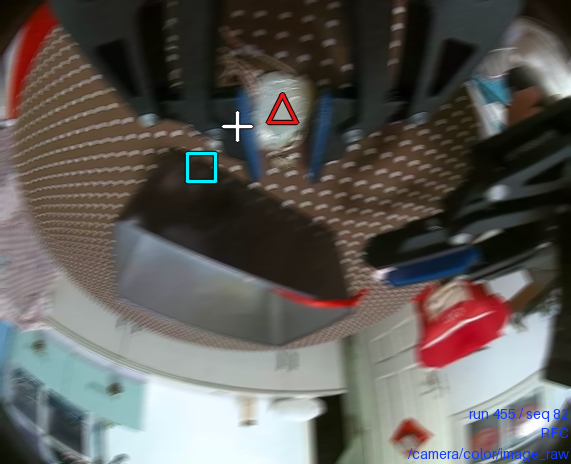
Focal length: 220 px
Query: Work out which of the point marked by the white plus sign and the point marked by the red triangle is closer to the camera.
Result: the point marked by the white plus sign
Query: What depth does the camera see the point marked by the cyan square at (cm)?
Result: 12 centimeters
